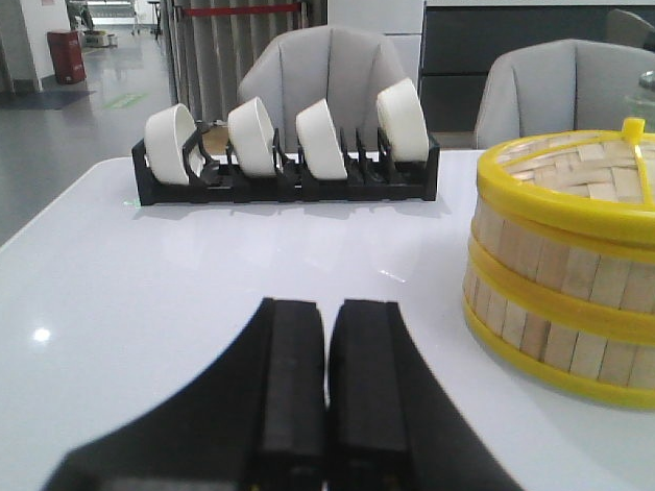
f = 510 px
which of the spot at pixel column 531, row 336 and the spot at pixel column 176, row 280 does the camera see from farther away -> spot at pixel column 176, row 280
